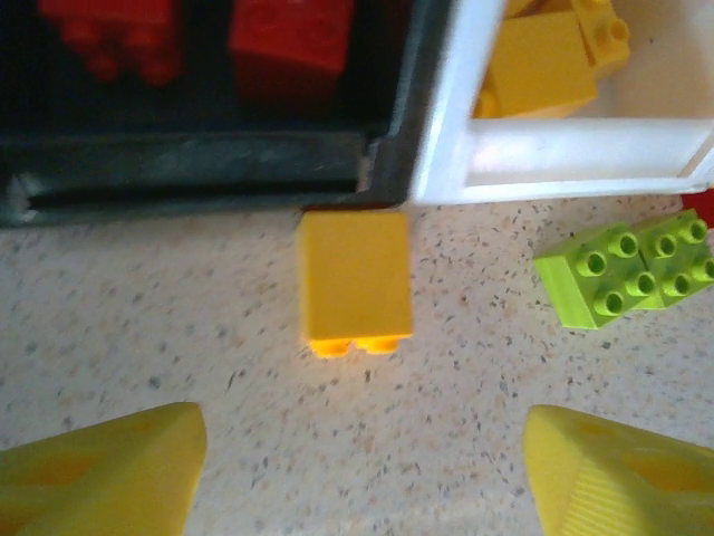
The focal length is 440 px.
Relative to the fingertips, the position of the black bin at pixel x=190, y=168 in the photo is higher.
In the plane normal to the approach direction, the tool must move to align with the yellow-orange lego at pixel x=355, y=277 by 0.1 inches to the left and 0.5 inches up.
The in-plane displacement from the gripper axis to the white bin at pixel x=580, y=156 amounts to 2.7 inches to the right and 1.6 inches up.
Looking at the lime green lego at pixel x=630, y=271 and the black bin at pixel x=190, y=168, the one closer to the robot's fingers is the black bin.
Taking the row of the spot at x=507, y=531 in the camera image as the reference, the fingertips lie above it.
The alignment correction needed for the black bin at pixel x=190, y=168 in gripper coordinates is 1.8 inches to the left and 1.7 inches up.
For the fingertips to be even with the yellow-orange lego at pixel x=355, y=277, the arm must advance 1.8 inches.
